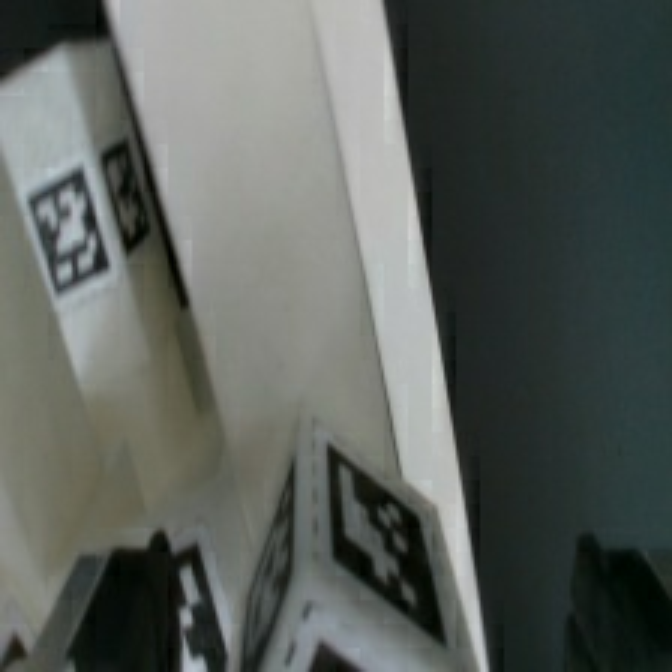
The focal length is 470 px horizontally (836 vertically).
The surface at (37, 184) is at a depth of 14.9cm.
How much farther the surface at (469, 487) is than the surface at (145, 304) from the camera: 4.7cm.
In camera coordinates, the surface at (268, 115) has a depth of 8.0cm.
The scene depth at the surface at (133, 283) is 15.8cm.
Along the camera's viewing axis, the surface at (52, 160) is 14.8cm out.
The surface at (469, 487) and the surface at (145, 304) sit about 14.0cm from each other.
